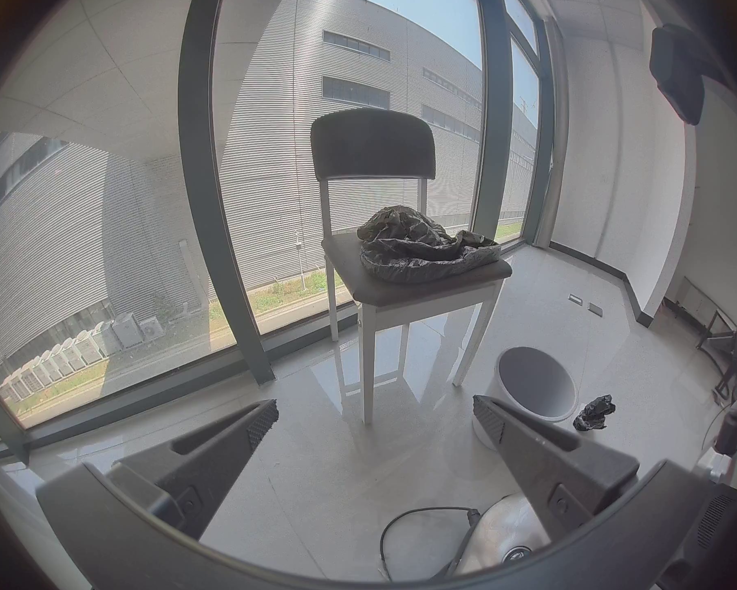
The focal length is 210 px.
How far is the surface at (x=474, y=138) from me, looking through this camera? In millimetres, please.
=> 1021 millimetres
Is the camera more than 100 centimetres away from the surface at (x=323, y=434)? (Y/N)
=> N
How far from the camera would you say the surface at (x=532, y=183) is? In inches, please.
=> 74.8 inches
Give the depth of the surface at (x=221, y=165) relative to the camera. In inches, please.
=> 17.7 inches
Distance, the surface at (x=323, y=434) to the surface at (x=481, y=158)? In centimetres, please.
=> 163.8 centimetres
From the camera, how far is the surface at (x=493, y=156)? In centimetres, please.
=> 105.3 centimetres
